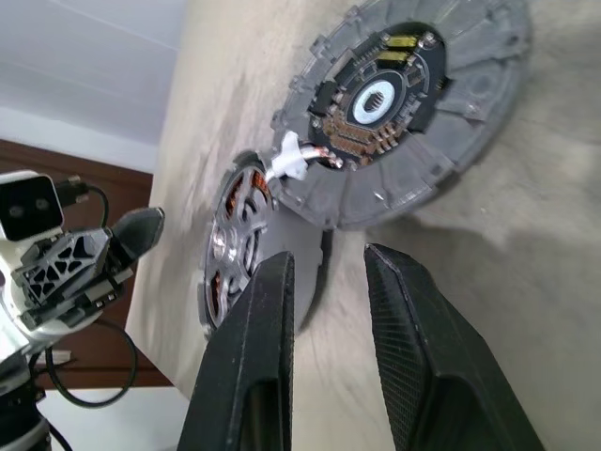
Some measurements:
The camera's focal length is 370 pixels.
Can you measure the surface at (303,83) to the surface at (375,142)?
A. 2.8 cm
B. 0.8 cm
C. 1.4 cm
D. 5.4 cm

D

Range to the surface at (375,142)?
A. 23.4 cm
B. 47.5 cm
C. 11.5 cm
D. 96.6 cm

C

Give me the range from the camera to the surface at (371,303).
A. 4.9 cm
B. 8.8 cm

B

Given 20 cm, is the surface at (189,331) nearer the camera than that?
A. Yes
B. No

B

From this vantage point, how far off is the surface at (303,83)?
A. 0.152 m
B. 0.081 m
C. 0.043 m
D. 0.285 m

A

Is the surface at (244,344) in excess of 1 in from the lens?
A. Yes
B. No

A

